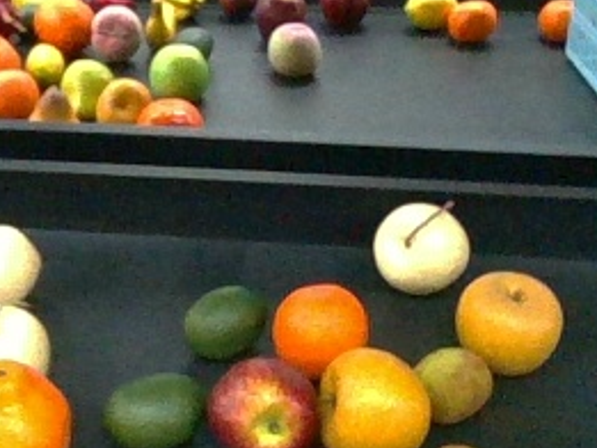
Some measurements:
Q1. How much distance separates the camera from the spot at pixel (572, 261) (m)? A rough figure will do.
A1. about 0.98 m

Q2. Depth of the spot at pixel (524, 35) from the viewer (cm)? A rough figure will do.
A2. about 169 cm

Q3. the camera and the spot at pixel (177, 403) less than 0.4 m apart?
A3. no

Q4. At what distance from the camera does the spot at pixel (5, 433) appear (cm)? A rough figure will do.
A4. about 60 cm

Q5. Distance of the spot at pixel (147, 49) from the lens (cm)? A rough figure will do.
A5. about 153 cm

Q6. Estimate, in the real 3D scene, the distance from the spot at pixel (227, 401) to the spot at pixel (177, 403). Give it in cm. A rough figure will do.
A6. about 4 cm

